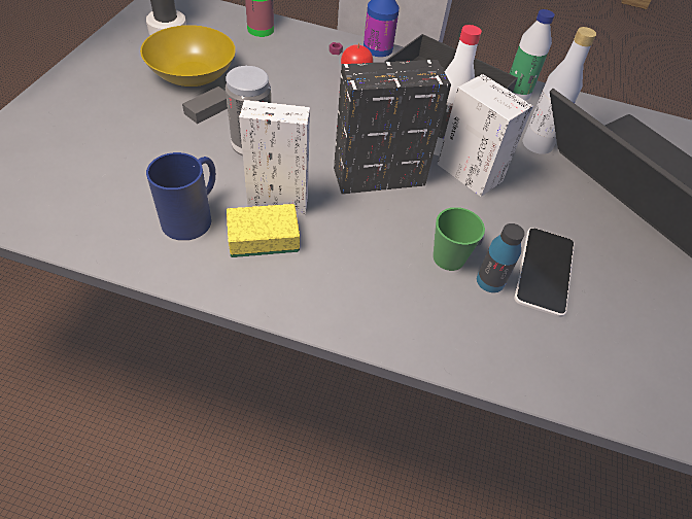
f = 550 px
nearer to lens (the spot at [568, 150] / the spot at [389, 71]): The spot at [389, 71].
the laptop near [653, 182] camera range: 81 cm.
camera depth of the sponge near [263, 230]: 82 cm.
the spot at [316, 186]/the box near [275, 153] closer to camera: The box near [275, 153].
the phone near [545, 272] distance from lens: 85 cm.
